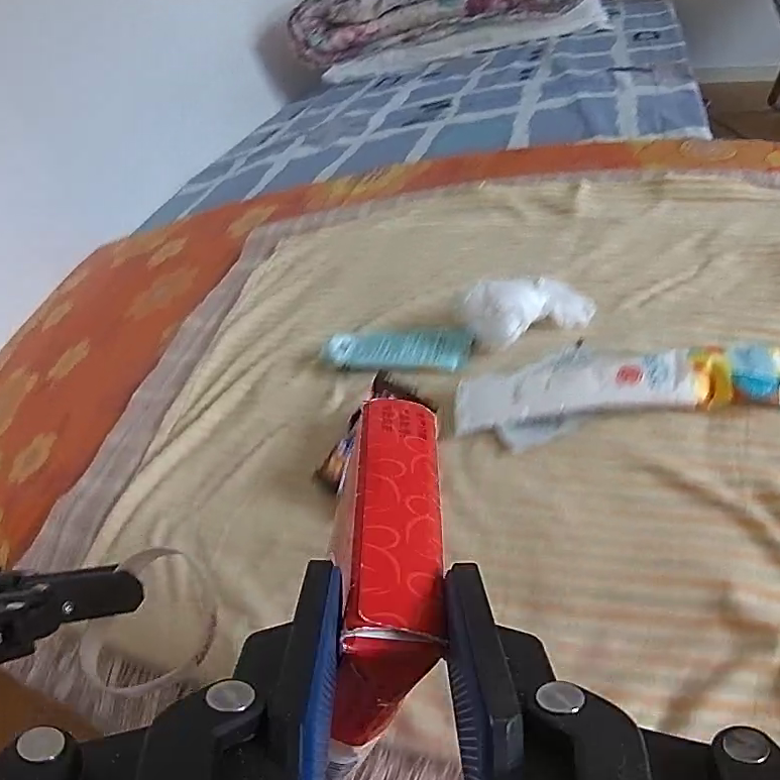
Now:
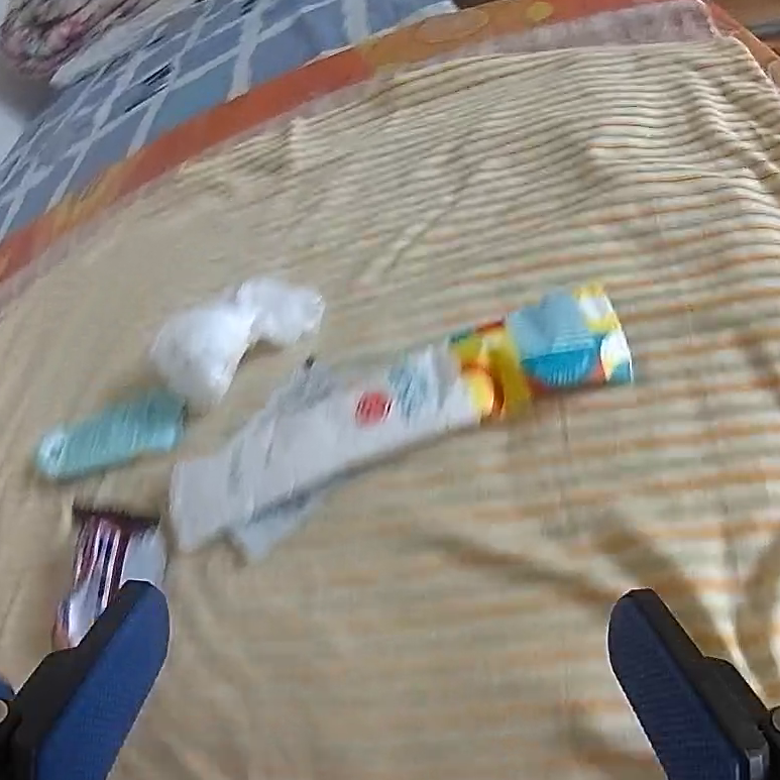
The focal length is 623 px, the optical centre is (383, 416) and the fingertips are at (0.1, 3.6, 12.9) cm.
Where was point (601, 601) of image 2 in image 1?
[754, 527]
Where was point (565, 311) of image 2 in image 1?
[763, 357]
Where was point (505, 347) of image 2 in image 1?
[723, 364]
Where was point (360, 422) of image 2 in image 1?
[619, 382]
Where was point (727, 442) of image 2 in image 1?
out of view
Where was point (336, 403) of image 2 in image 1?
[602, 367]
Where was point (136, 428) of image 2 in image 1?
[427, 349]
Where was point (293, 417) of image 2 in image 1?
[567, 368]
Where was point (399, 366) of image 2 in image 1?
[650, 356]
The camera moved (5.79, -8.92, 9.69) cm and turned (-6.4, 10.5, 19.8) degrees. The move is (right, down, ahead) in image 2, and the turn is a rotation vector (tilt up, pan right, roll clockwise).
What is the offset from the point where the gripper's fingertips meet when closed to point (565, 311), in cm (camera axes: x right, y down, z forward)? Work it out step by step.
Match in image 1: (763, 357)
Lens distortion: too large to triangulate
Depth: about 23.1 cm
Right of the camera: about 7.0 cm
Down from the camera: about -4.1 cm
Offset = (right, down, depth) - fingertips = (7.0, -4.1, 23.1) - (0.1, 3.6, 12.9) = (6.9, -7.7, 10.2) cm
Between the fingers? no
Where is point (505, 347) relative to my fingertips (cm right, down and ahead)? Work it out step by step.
Match in image 1: (723, 364)
Lens distortion: too large to triangulate
Depth: about 22.6 cm
Right of the camera = (x - centre x) * depth / focal length = (505 - 383) * 22.6 / 623 = 4.4 cm
Down from the camera = (y - centre y) * depth / focal length = (347 - 416) * 22.6 / 623 = -2.5 cm
Offset = (right, down, depth) - fingertips = (4.4, -2.5, 22.6) - (0.1, 3.6, 12.9) = (4.3, -6.1, 9.7) cm
Between the fingers? no
